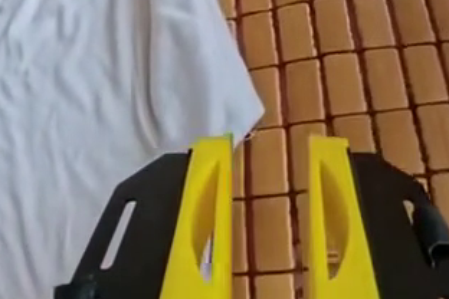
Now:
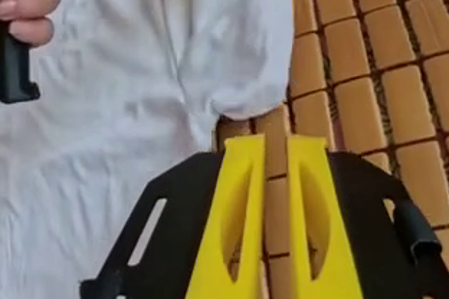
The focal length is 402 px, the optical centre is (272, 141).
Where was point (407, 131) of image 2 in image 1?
hidden
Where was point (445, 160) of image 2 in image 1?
hidden
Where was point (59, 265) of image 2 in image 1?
out of view
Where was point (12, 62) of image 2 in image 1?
moved
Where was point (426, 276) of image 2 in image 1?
on the gripper
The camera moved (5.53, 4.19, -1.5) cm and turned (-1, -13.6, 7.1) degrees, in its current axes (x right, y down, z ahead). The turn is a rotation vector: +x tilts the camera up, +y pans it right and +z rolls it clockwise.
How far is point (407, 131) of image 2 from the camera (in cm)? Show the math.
Same point in image 1: hidden, so can't triangulate
Depth ~ 19.3 cm
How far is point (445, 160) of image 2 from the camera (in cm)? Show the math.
Same point in image 1: hidden, so can't triangulate
Depth ~ 18.2 cm
